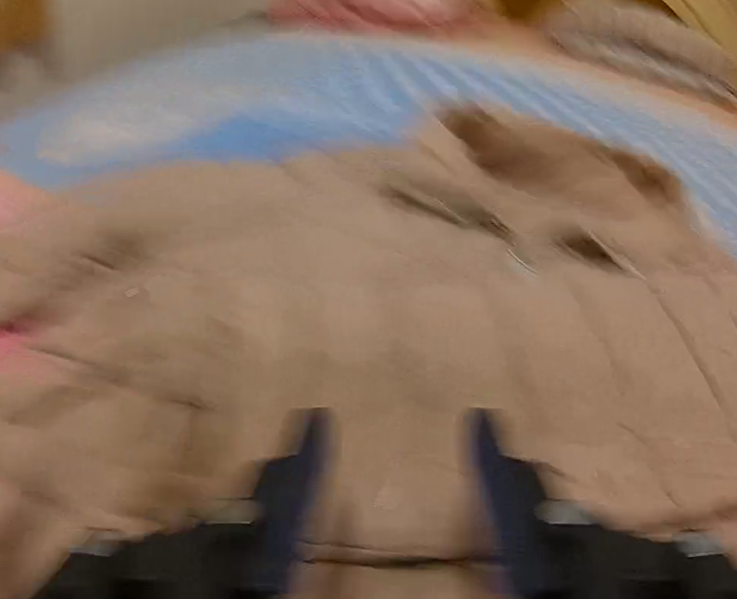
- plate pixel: not in the image
- distance from camera to the jacket near 390,324: 243 mm
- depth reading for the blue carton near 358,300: no blue carton visible
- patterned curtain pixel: can't see any patterned curtain
